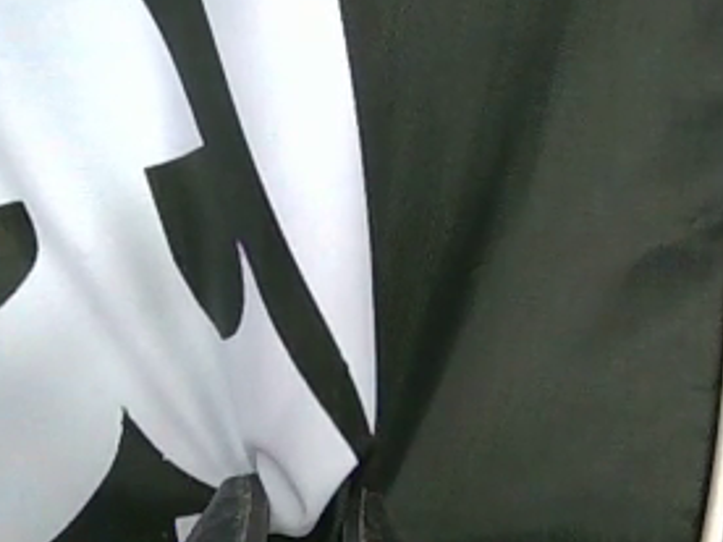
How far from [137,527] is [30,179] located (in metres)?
0.053

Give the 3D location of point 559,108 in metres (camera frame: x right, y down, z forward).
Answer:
(0.030, -0.024, 0.162)

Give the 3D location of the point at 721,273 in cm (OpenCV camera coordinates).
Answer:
(5.8, 0.1, 16.8)

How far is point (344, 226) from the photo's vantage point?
153 millimetres

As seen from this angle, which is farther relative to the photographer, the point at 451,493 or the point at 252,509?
the point at 451,493

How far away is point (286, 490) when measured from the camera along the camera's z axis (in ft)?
0.500

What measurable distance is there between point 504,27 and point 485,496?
72 mm

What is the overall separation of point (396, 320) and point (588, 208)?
0.035m

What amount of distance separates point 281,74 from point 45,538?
76 millimetres

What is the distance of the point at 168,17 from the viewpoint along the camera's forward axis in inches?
5.92

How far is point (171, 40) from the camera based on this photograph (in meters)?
0.150

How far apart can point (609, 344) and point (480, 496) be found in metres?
0.032

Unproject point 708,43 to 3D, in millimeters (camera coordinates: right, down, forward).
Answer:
(54, -35, 167)

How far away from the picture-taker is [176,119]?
0.150 m

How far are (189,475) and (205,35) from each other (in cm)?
6.4

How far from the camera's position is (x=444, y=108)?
0.157 metres

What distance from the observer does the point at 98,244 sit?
0.483 ft

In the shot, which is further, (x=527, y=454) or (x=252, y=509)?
(x=527, y=454)

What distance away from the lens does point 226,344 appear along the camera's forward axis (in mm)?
150

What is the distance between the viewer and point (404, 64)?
155mm
